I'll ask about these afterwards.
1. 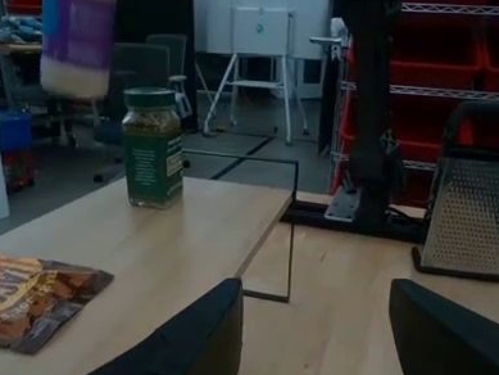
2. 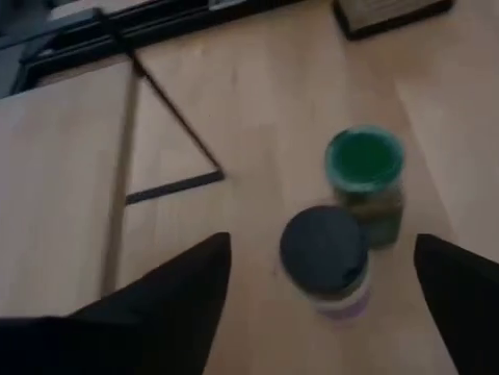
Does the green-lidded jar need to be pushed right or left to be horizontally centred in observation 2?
left
